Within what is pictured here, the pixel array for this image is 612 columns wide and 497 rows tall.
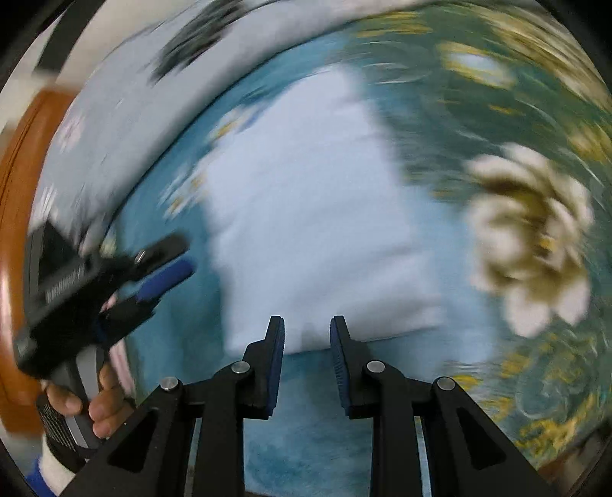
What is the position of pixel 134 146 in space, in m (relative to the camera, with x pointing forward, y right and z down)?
(0.347, -0.350, -0.236)

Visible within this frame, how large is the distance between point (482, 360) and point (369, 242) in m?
0.134

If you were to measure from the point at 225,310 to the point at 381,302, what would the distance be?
16.8cm

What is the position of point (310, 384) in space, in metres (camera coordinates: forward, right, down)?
(0.199, 0.005, 0.115)

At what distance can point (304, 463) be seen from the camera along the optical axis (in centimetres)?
19.7

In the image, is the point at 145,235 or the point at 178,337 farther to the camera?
the point at 145,235

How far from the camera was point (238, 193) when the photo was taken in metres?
0.245

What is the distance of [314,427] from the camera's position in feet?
0.640

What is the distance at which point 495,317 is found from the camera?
129 mm

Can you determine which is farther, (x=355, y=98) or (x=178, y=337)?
(x=178, y=337)

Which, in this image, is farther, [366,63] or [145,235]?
[145,235]

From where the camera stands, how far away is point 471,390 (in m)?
0.133

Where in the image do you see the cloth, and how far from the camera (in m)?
(314, 214), 0.201 m

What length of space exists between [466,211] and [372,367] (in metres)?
0.141

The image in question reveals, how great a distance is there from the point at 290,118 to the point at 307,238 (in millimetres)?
136

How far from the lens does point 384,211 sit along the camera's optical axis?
0.173 m

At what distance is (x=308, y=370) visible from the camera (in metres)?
0.200

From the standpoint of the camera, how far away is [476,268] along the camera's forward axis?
138 mm
